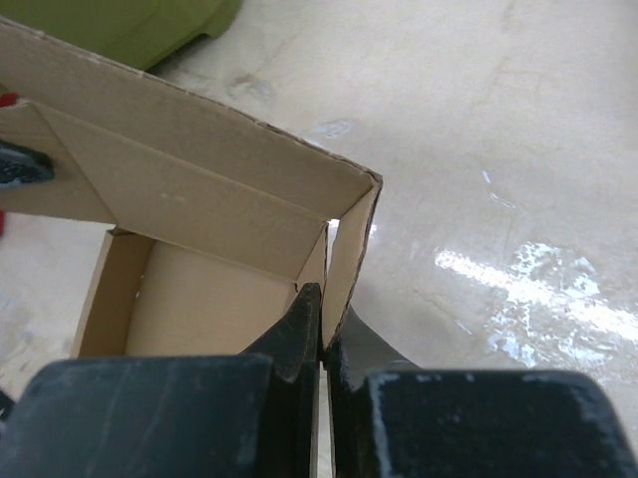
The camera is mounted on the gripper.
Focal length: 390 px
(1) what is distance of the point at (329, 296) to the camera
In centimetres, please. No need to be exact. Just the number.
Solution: 11
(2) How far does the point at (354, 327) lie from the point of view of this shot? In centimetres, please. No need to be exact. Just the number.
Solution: 10
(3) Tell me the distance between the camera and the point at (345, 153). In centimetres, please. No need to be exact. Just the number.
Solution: 29
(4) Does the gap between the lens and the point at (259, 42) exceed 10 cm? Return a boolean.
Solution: true
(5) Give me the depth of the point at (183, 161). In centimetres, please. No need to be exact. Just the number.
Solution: 14
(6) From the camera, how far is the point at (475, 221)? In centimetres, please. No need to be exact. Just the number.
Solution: 25
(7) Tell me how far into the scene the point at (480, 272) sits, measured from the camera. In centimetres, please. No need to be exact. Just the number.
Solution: 25
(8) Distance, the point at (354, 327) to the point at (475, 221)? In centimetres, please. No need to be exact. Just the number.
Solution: 18
